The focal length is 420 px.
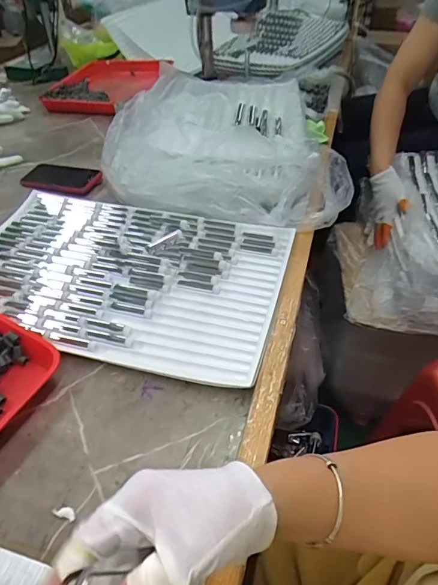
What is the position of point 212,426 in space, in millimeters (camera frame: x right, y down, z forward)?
(-8, 148, 467)

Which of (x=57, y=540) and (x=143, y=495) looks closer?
(x=143, y=495)

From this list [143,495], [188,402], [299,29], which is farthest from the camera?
[299,29]

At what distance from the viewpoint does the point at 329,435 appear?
1070 millimetres

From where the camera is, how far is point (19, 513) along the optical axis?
1.333 ft

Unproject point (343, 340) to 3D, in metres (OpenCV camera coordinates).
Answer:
(0.272, 0.104, 0.921)

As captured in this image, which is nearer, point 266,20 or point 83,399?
point 83,399

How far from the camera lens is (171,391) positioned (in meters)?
0.501

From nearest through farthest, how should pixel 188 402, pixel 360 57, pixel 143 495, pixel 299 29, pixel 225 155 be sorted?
pixel 143 495 < pixel 188 402 < pixel 225 155 < pixel 299 29 < pixel 360 57

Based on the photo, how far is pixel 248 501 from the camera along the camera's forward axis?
25.3 cm

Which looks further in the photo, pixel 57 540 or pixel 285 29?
pixel 285 29

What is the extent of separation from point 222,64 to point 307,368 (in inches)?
40.33

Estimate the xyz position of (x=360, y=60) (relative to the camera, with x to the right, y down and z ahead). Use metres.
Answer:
(0.564, -0.922, 1.677)

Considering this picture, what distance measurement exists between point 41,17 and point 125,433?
4.427 ft

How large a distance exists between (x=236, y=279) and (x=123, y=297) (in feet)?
0.536

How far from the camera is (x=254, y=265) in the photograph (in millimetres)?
641

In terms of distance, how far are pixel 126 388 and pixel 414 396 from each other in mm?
569

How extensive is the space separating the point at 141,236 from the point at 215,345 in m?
0.262

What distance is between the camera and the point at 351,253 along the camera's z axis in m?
1.002

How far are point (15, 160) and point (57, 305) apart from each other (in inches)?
20.45

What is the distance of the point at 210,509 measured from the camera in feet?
0.798

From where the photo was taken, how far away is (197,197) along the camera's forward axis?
0.729 m

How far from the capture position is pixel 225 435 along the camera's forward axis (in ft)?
1.508
